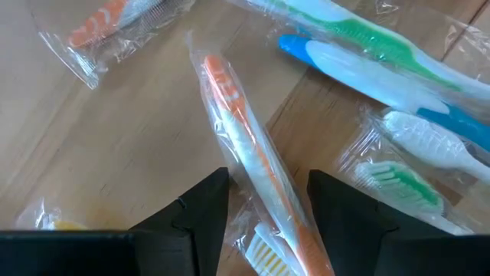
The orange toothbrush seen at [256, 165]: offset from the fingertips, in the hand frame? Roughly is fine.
6 mm left, 12 mm up and 7 mm back
